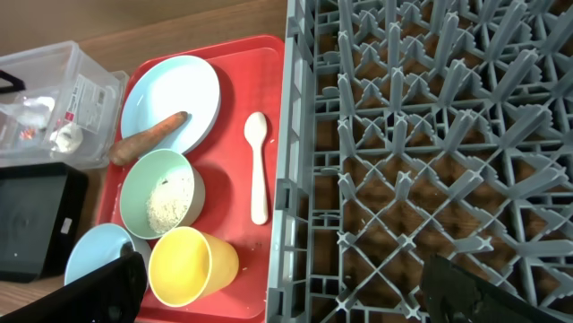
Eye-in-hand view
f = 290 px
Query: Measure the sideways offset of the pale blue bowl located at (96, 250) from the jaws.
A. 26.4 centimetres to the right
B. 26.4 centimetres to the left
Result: B. 26.4 centimetres to the left
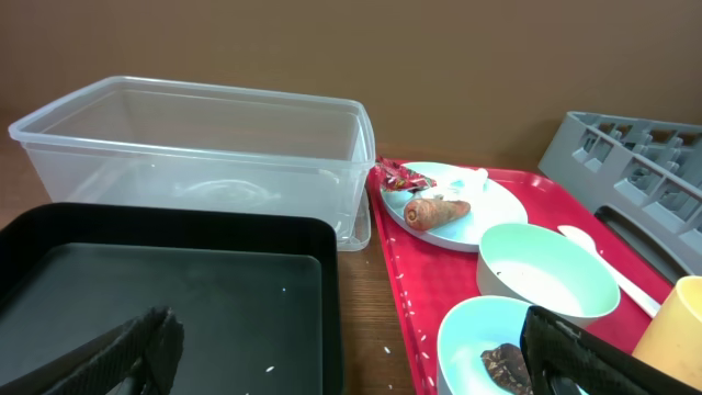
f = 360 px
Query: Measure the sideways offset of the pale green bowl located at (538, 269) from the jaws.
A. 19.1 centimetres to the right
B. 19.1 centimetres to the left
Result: A. 19.1 centimetres to the right
